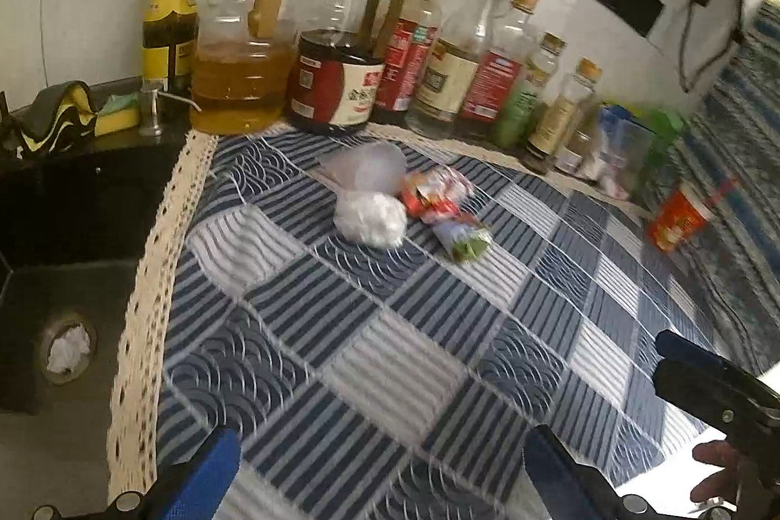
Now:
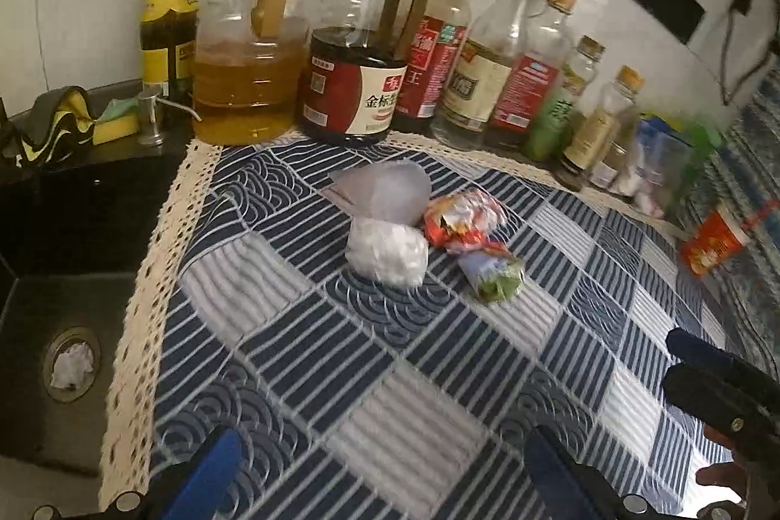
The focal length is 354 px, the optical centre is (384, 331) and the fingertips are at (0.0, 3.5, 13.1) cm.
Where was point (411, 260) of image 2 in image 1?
[391, 222]
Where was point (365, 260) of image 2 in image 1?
[351, 223]
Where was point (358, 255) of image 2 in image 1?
[344, 219]
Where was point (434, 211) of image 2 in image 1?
[410, 184]
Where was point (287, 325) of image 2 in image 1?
[284, 278]
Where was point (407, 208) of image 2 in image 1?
[386, 181]
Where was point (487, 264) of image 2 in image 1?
[458, 229]
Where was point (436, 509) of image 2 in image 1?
[424, 436]
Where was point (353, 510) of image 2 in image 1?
[348, 436]
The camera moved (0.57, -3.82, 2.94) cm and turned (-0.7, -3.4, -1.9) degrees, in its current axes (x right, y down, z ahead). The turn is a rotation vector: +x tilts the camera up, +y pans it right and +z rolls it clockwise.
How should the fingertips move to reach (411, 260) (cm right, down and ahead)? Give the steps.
In image 1: (391, 222)
Lens distortion: too large to triangulate
Estimated depth ≈ 22.3 cm
Right of the camera = (x − centre x) × depth / focal length = (411 − 384) × 22.3 / 354 = 1.7 cm
Down from the camera = (y − centre y) × depth / focal length = (260 − 331) × 22.3 / 354 = -4.5 cm
Offset = (right, down, depth) − fingertips = (1.7, -4.5, 22.3) − (0.0, 3.5, 13.1) = (1.7, -8.0, 9.2) cm
Between the fingers? no
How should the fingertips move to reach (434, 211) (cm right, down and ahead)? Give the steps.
In image 1: (410, 184)
Lens distortion: too large to triangulate
Estimated depth ≈ 25.3 cm
Right of the camera ≈ 3.8 cm
Down from the camera ≈ -9.0 cm
Offset = (right, down, depth) − fingertips = (3.8, -9.0, 25.3) − (0.0, 3.5, 13.1) = (3.8, -12.5, 12.2) cm
Between the fingers? no
